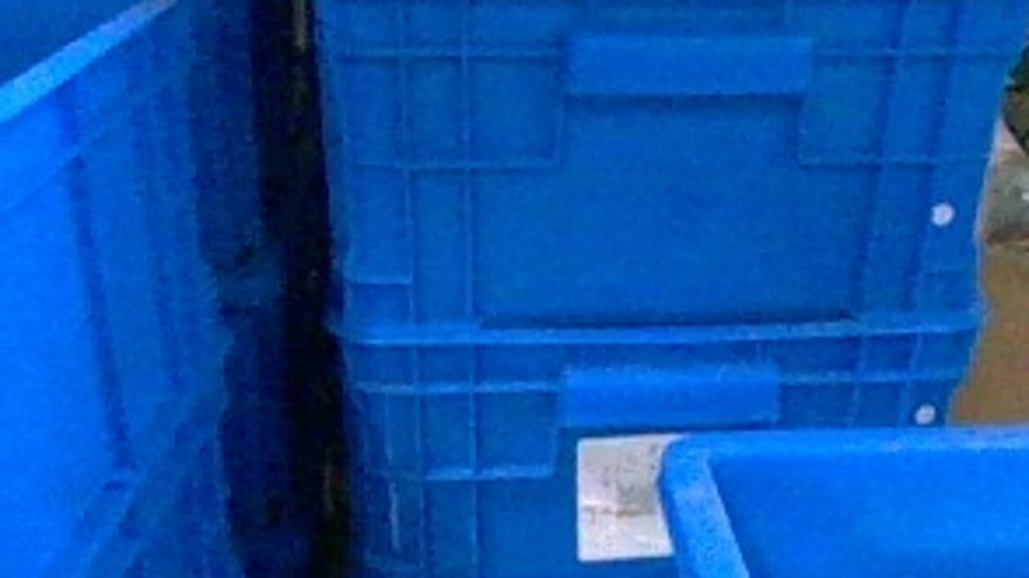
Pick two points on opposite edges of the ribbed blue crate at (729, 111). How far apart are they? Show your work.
Real span ≈ 29.4 cm
Endpoints: (324, 89), (991, 126)
Span in the image = √((991 - 324)² + (126 - 89)²) = 668 px
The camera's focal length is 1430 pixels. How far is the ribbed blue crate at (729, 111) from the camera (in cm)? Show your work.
Depth = focal length · real span / span in the image = 1430 · 29.4 / 668 = 62.9 cm
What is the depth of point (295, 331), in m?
0.737
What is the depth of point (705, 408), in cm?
66.8
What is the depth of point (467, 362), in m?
0.654
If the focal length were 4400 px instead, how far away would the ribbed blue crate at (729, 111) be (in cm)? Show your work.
Depth = focal length · real span / span in the image = 4400 · 29.4 / 668 = 193.7 cm
